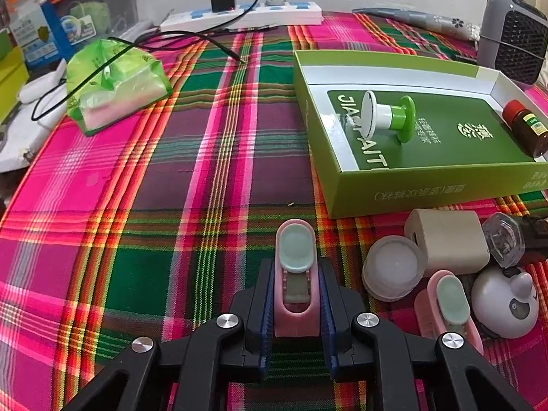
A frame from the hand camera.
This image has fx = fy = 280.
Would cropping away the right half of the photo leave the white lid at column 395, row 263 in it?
no
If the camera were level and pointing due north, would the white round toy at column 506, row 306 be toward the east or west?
east
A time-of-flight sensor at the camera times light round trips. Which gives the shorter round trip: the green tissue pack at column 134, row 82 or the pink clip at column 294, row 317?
the pink clip
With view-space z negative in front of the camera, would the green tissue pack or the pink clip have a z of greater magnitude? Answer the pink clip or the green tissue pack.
the green tissue pack
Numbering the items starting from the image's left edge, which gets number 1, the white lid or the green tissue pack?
the green tissue pack
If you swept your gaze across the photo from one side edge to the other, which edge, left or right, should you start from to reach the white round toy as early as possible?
right
